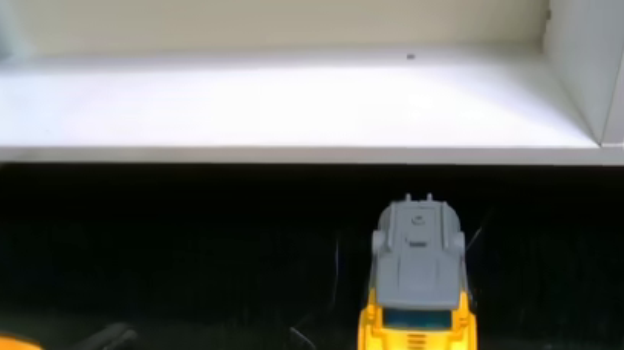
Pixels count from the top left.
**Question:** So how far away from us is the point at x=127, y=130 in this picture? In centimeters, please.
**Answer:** 35.6 cm

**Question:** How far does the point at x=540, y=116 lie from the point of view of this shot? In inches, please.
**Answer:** 12.2 in

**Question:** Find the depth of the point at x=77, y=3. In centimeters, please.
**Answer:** 49.5 cm

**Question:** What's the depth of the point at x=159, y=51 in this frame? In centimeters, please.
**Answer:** 50.8 cm

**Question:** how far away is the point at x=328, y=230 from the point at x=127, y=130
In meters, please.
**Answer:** 0.162 m

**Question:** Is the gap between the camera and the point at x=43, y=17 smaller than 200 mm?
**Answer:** no

